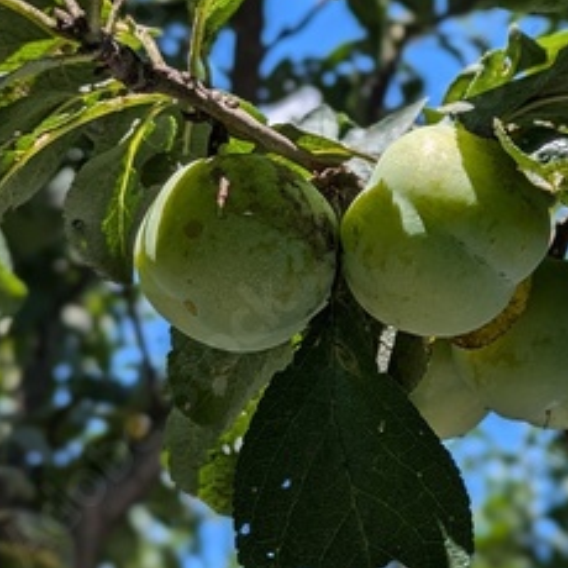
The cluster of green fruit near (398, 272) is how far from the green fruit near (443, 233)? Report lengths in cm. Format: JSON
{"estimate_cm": 1.1}
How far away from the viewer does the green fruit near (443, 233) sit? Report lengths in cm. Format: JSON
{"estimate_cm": 45.1}
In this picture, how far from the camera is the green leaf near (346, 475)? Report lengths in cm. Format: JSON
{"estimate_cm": 48.5}
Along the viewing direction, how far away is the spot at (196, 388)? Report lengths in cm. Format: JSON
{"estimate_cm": 50.9}
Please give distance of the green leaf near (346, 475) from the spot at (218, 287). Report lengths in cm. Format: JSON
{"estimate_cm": 5.4}
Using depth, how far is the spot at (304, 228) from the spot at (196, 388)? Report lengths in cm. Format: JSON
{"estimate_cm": 6.2}
